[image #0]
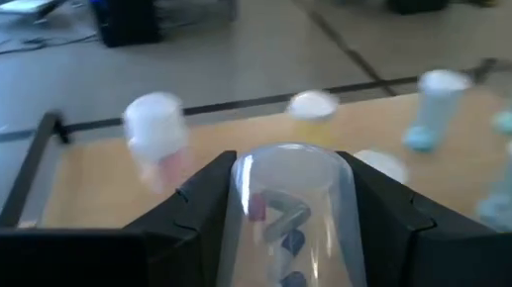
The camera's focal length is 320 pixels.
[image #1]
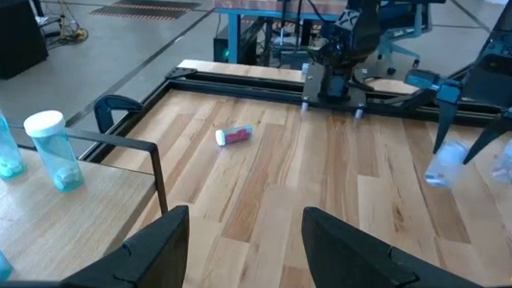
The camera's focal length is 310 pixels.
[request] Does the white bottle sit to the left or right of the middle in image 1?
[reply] right
